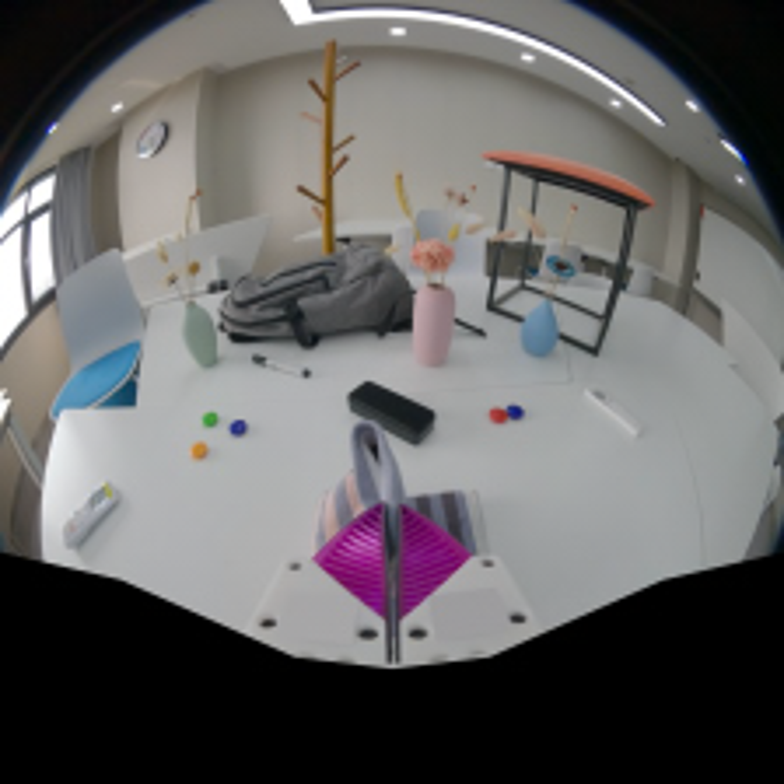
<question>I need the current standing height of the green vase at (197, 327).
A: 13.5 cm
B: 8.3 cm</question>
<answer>A: 13.5 cm</answer>
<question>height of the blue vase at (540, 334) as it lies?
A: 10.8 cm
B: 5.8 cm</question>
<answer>A: 10.8 cm</answer>
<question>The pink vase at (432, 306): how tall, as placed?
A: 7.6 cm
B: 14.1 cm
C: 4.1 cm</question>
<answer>B: 14.1 cm</answer>
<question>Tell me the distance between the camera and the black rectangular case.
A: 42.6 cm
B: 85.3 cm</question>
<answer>A: 42.6 cm</answer>
